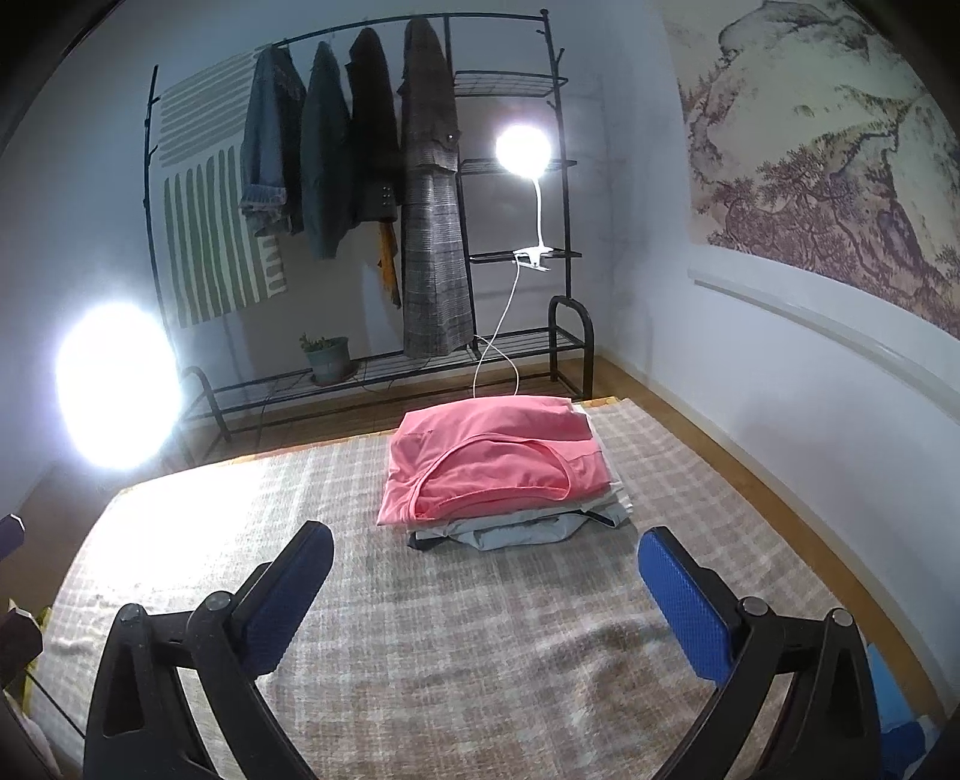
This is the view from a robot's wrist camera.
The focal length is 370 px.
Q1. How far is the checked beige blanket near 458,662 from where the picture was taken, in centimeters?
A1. 28.0 centimeters

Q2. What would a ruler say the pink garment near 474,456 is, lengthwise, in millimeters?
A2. 266 millimeters

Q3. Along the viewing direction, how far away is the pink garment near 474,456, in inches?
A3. 17.4 inches

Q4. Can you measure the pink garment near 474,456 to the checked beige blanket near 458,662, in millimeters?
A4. 238 millimeters

